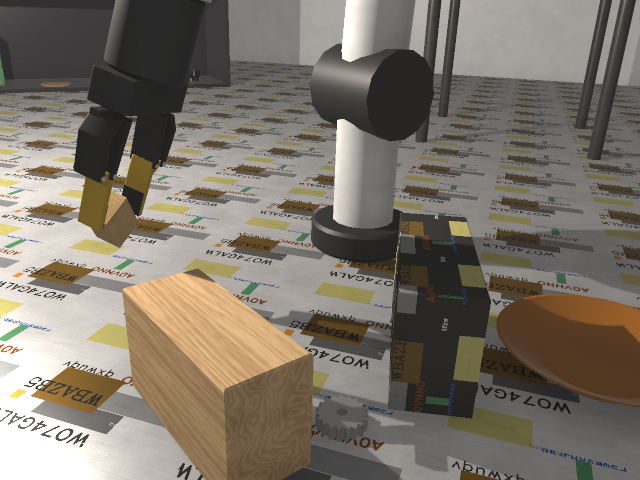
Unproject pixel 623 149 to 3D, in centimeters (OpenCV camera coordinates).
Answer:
(71.8, -21.4, 134.1)

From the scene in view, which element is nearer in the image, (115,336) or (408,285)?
(408,285)

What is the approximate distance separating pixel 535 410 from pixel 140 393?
311mm

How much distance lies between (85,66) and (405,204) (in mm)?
1730

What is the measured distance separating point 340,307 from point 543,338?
199 mm

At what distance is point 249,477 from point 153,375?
108 mm

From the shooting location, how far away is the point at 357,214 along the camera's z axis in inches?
27.60

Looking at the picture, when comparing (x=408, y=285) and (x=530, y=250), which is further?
(x=530, y=250)

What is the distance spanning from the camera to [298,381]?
350 mm

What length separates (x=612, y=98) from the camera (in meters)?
1.183

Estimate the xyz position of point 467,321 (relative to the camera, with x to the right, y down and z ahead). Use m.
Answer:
(0.105, 0.058, 0.403)

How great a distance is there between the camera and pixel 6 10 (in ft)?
6.528

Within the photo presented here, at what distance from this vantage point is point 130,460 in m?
0.384

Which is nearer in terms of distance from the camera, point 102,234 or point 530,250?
point 102,234

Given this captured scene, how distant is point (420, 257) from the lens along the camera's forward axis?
460 mm

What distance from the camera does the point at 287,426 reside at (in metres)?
0.357

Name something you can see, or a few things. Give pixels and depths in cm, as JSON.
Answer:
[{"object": "gear", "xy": [341, 418], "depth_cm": 41.4}, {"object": "box", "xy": [436, 317], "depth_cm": 40.5}]

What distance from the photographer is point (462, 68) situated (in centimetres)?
281.5
